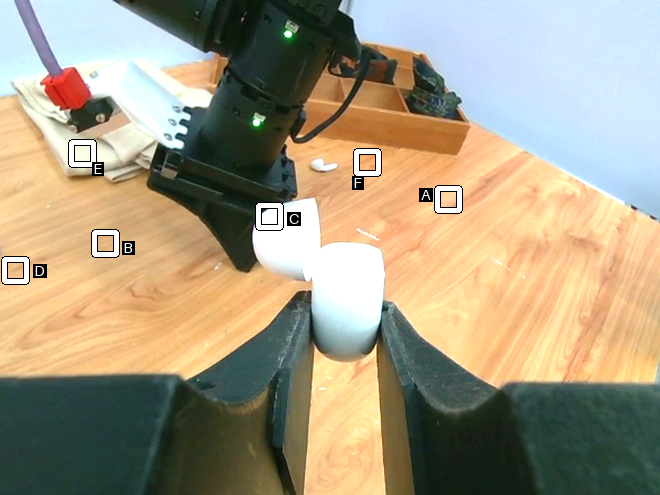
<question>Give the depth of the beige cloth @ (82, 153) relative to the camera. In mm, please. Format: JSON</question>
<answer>{"result_mm": 432}</answer>
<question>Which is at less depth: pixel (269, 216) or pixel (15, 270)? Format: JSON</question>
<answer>{"result": "pixel (269, 216)"}</answer>
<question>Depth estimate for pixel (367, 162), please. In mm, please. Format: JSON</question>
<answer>{"result_mm": 558}</answer>
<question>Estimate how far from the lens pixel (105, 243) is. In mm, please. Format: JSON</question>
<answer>{"result_mm": 378}</answer>
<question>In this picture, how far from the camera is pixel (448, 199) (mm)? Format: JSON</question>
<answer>{"result_mm": 533}</answer>
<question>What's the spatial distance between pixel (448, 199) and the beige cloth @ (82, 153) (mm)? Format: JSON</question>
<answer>{"result_mm": 401}</answer>
